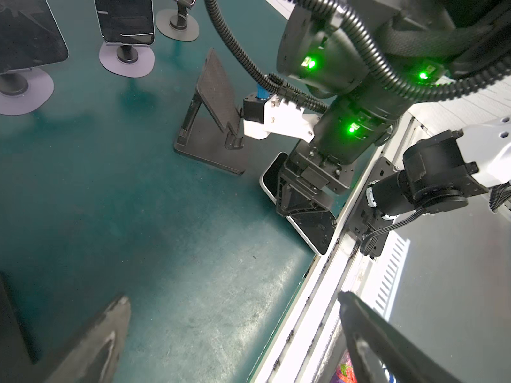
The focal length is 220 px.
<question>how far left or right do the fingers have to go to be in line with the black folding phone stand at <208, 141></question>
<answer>Left by 3.6 centimeters</answer>
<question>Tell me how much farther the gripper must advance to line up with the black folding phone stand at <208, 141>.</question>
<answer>Approx. 27.1 centimeters</answer>
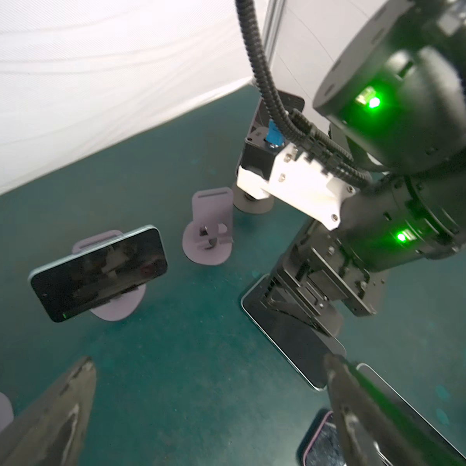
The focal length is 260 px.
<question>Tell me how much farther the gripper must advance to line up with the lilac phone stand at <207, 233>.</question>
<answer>Approx. 27.8 centimeters</answer>
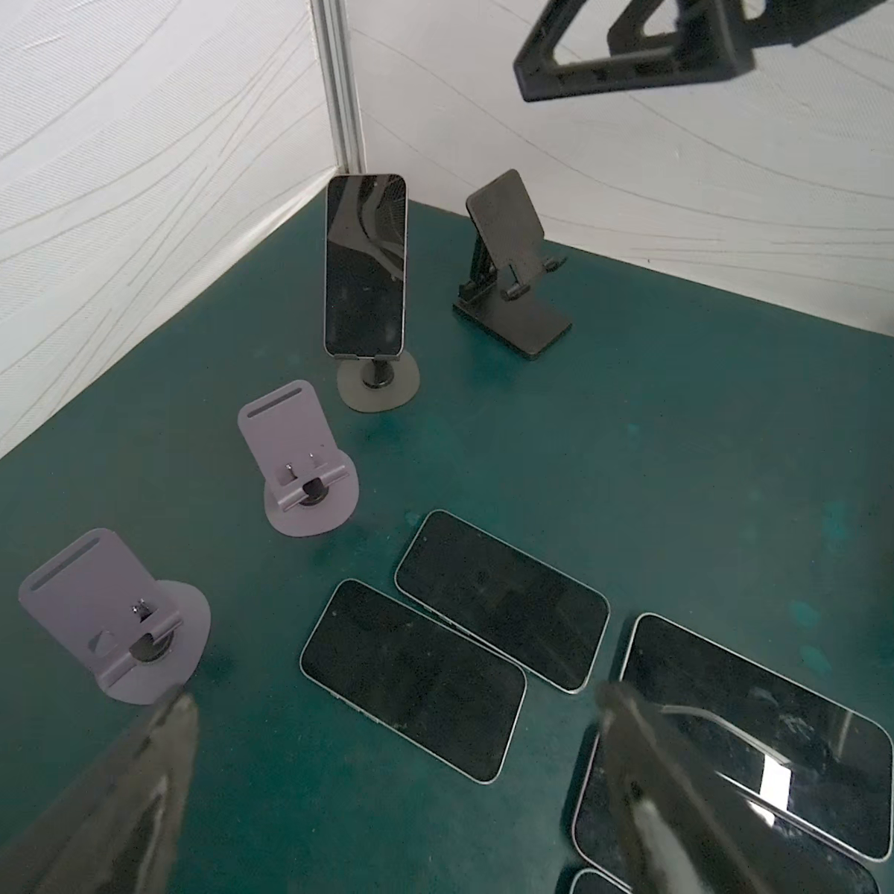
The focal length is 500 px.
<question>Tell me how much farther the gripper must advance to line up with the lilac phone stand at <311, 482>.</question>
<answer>Approx. 27.2 centimeters</answer>
